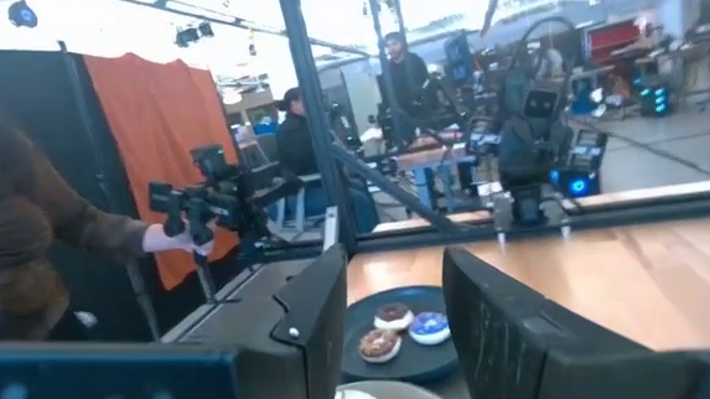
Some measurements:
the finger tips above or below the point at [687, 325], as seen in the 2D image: above
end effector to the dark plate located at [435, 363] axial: 25 centimeters
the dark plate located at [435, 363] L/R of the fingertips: right
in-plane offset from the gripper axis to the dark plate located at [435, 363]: right 8 centimeters / down 25 centimeters
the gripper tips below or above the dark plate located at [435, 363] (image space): above
